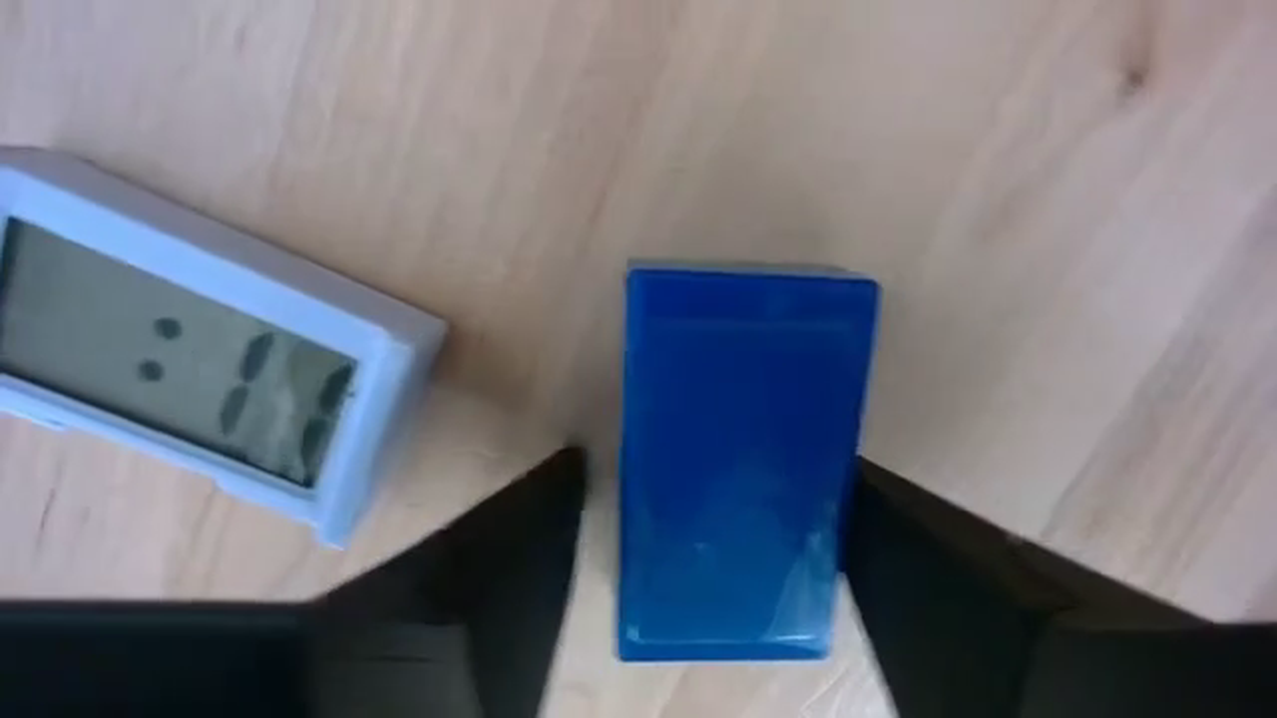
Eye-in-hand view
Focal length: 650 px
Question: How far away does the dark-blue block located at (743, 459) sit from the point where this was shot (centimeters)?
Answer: The camera is 8.1 cm from the dark-blue block located at (743, 459).

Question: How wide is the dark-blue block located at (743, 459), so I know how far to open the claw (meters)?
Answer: About 0.029 m.

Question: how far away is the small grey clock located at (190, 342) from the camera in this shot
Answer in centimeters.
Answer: 8.5 cm, roughly.

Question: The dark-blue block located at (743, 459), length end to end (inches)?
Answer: I'd say 2.1 in.

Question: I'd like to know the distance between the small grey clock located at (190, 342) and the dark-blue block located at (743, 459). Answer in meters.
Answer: About 0.075 m.

